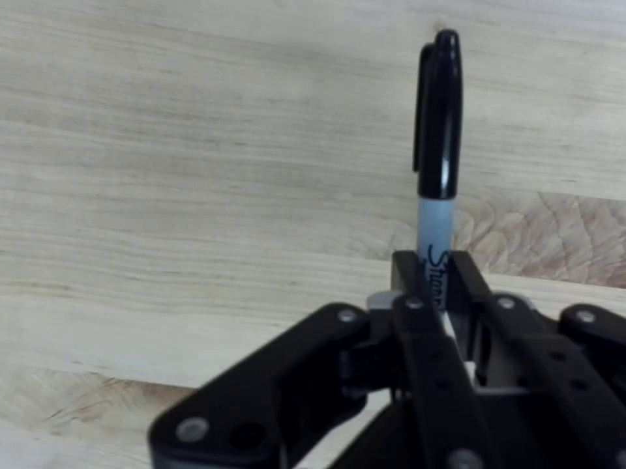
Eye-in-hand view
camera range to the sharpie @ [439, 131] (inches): 6
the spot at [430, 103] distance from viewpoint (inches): 6
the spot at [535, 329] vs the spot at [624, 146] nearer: spot at [535, 329]
